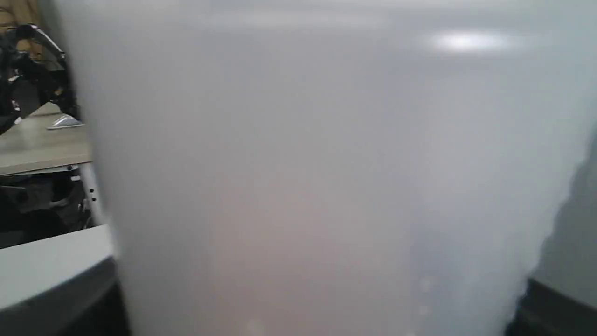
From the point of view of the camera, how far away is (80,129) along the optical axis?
1.58 m

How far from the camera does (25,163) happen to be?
1222mm

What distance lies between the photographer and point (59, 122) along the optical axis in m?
1.69

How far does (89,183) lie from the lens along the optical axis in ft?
4.37

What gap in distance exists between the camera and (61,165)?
4.188 ft

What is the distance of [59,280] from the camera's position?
61.0 cm

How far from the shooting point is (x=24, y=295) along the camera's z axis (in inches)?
22.62
